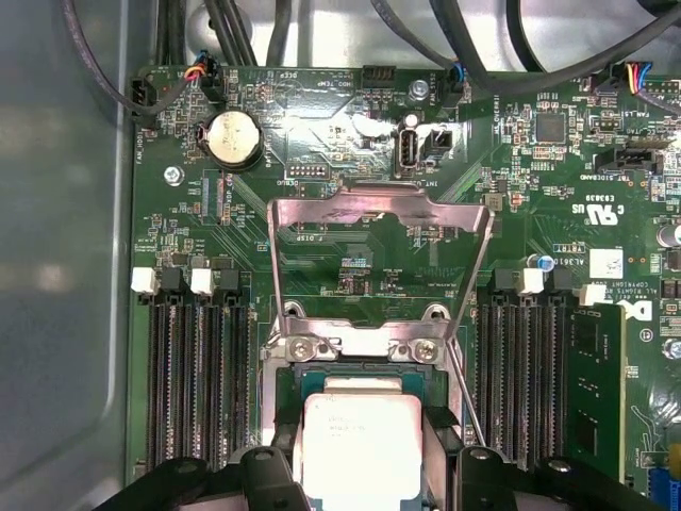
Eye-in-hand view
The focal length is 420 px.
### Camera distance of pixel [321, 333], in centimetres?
~15.9 cm.

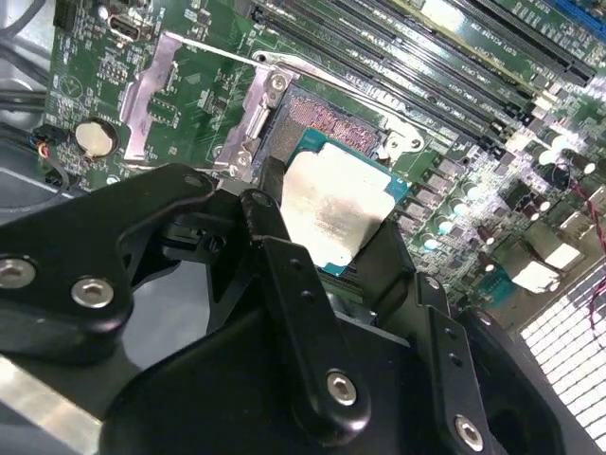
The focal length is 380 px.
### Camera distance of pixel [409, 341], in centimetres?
~9.6 cm.

